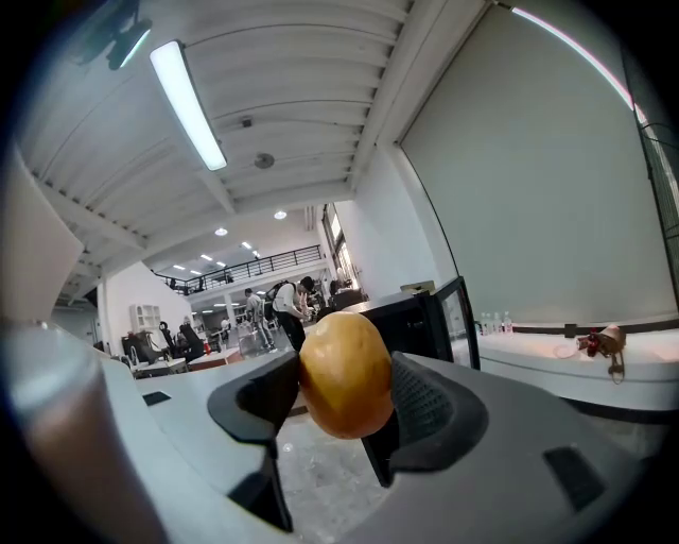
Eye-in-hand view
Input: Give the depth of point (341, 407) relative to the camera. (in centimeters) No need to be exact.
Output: 8 cm
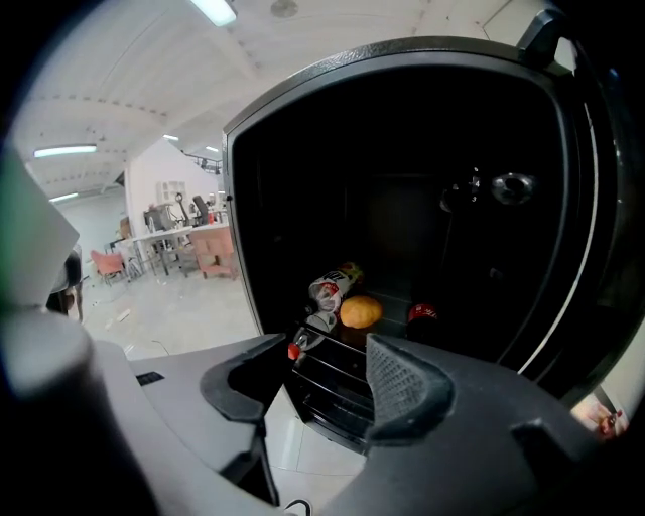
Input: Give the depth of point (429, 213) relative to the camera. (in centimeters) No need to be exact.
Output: 32 cm
